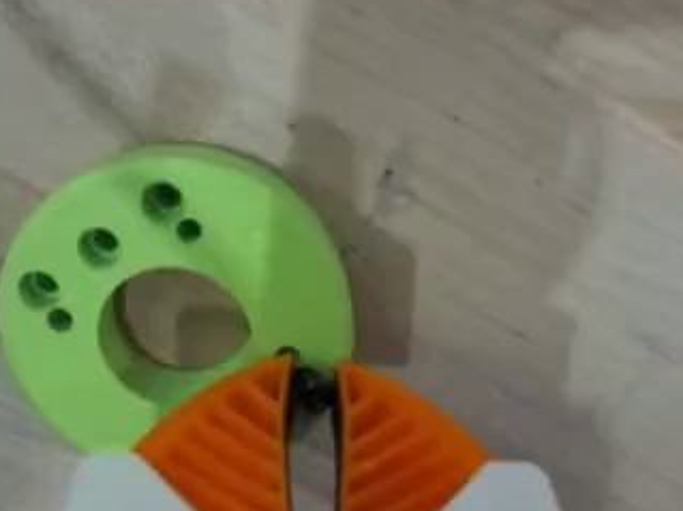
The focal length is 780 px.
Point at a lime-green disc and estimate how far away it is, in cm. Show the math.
Location: (180, 206)
Edges: (5, 348), (320, 224)
Apparent size = √((320 − 5)² + (348 − 224)²) = 339 px
True size ≈ 9.0 cm
Depth = focal length × true size / apparent size = 780 × 9.0 / 339 = 20.7 cm
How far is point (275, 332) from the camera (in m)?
0.21
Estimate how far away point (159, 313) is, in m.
0.22
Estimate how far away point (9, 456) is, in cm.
23.9
